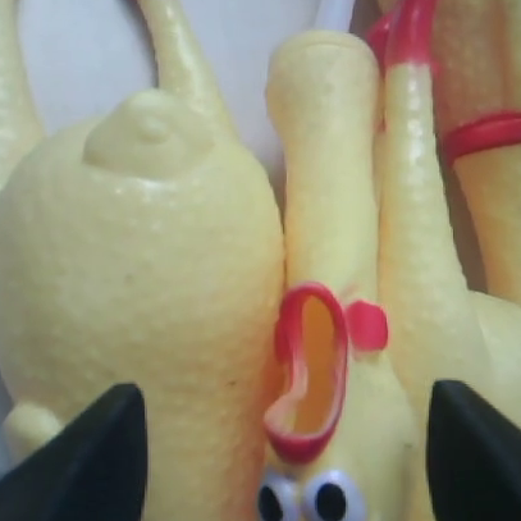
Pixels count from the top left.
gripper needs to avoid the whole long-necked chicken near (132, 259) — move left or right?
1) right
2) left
1) right
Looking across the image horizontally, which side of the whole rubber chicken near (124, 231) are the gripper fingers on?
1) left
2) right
2) right
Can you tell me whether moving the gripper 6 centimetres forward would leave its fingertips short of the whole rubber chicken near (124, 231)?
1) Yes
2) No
2) No
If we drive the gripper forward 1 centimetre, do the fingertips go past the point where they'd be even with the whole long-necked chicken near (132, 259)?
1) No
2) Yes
1) No
